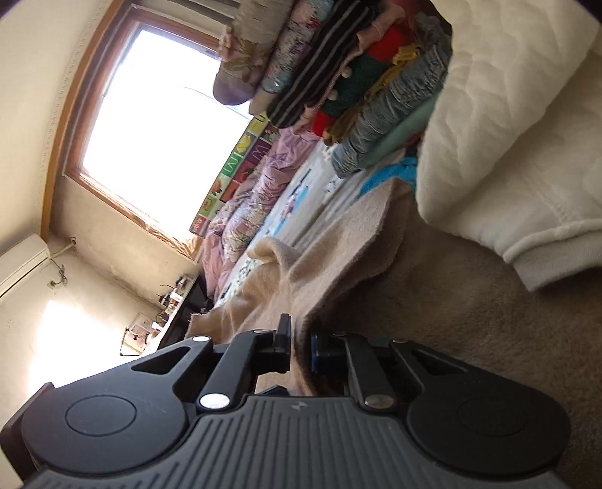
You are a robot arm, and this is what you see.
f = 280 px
Q: Which one is farther, camera-wise: the point at (x=432, y=79) or the point at (x=98, y=144)?
A: the point at (x=98, y=144)
Q: Range to the point at (x=271, y=181)?
A: 1.45 m
Q: Estimate depth: the point at (x=153, y=223).
A: 2.03 m
Q: Find the real distance, not the image one, between the point at (x=263, y=285) and the point at (x=98, y=144).
A: 2.28 m
